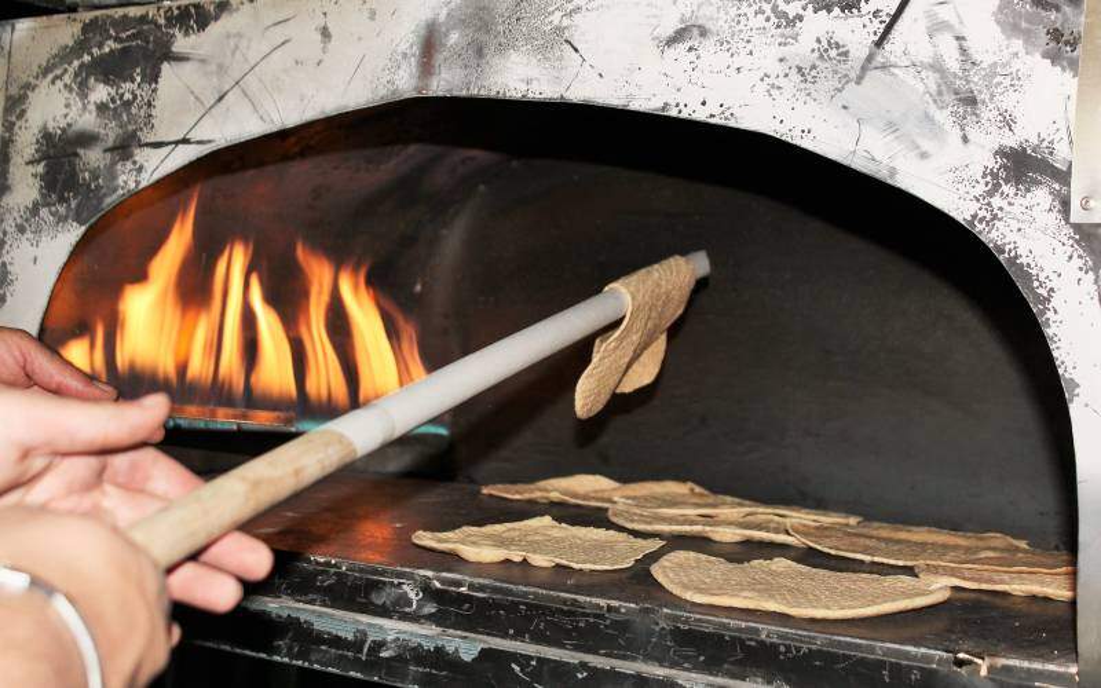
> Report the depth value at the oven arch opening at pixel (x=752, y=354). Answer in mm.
Looks like 1407 millimeters.
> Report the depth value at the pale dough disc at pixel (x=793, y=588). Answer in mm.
Looks like 967 millimeters.
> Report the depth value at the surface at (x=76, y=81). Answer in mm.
Looks like 1082 millimeters.
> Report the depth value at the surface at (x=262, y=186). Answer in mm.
Looks like 1266 millimeters.
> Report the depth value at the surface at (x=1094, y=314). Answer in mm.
Looks like 847 millimeters.
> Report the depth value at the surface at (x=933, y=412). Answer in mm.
Looks like 1333 millimeters.
